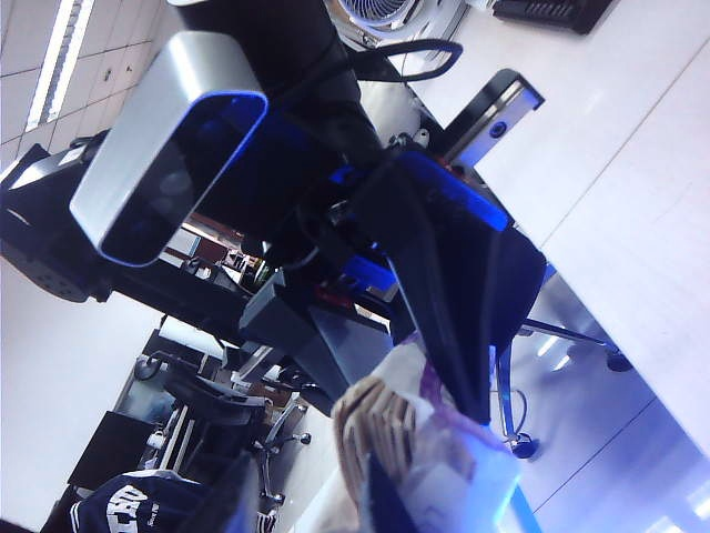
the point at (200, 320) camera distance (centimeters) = 49.7
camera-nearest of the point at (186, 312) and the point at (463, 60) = point at (186, 312)
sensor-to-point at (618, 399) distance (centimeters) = 108.2
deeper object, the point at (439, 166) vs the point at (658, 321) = point at (658, 321)
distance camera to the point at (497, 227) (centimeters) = 19.0
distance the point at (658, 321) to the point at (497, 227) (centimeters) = 19.2
